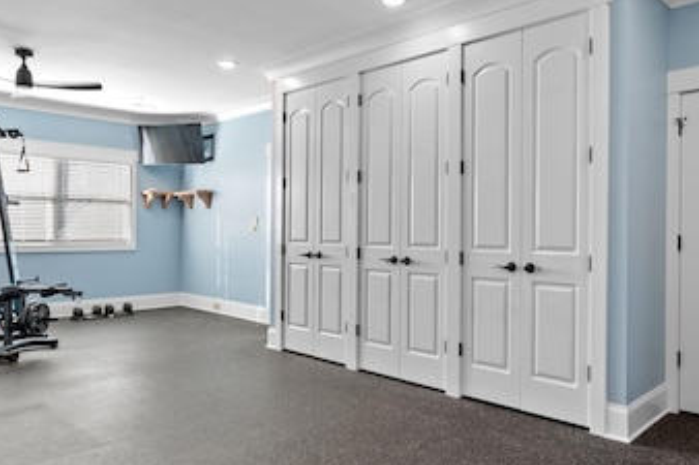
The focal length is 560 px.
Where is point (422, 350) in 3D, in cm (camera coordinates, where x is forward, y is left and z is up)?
(418, -57, -88)

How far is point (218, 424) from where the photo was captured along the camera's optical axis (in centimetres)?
346

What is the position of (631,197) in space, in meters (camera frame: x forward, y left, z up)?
(3.13, -1.64, 0.21)

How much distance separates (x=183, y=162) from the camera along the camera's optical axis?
7971mm

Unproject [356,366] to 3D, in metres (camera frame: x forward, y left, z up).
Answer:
(4.67, -0.08, -1.11)

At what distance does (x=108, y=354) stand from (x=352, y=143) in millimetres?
3011

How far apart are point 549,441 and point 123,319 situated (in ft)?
19.3

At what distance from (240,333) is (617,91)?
465 cm

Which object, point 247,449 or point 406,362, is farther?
point 406,362

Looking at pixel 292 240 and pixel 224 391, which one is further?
pixel 292 240

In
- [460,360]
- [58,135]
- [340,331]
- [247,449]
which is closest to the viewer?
[247,449]

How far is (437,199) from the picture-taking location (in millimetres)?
4048

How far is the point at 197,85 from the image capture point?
6.41m

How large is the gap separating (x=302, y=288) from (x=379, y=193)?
1287 millimetres

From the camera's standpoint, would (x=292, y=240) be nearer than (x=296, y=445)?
No

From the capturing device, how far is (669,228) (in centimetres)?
348

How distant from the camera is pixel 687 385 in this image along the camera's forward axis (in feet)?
11.3

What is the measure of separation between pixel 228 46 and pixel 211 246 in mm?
3567

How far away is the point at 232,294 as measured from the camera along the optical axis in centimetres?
757

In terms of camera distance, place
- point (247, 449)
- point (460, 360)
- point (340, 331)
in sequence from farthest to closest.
point (340, 331) → point (460, 360) → point (247, 449)

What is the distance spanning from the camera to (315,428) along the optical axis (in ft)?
11.0

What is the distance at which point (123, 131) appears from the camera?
8050 mm

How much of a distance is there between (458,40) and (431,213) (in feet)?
4.09
